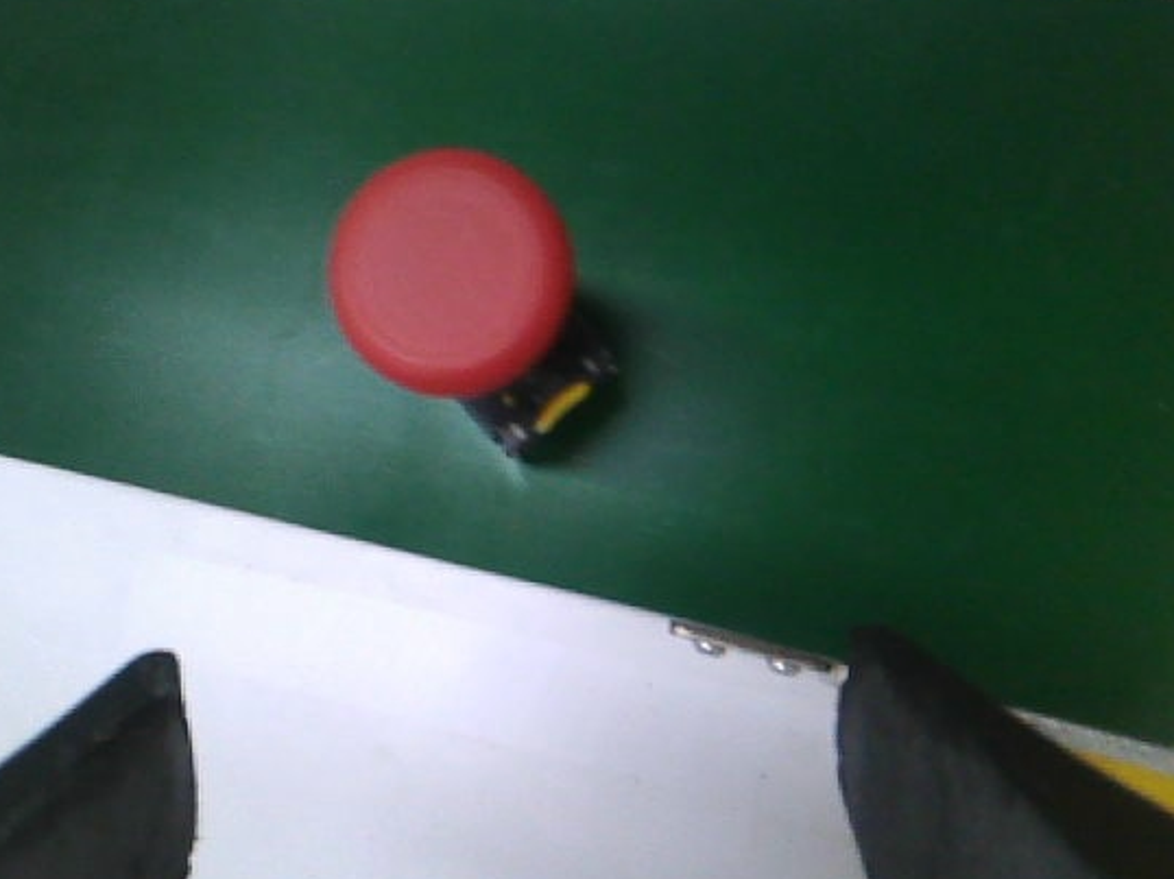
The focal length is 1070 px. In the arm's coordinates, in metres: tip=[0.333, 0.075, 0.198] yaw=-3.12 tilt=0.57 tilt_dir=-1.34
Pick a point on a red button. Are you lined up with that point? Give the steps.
Red button: pixel (452, 269)
Where the gripper would land: (621, 678)
Gap right in the picture ≈ -0.015 m
Gap up in the picture ≈ 0.065 m
Picture right, in the arm's axes = (cos(yaw), sin(yaw)) = (cos(-3.12), sin(-3.12)) = (-1.000, -0.022)
Picture up, in the arm's axes = (-sin(yaw), cos(yaw)) = (0.022, -1.000)
Move = gap right · picture right + gap up · picture up = -0.015 · (-1.000, -0.022) + 0.065 · (0.022, -1.000) = (0.016, -0.065) m
Goal = tip + move = (0.333, 0.075) + (0.016, -0.065) = (0.349, 0.010) m
Distance to move = √(0.016² + (-0.065)²) = 0.067 m
Lined up (within 0.02 m)? 0.067 ≥ 0.02, so no
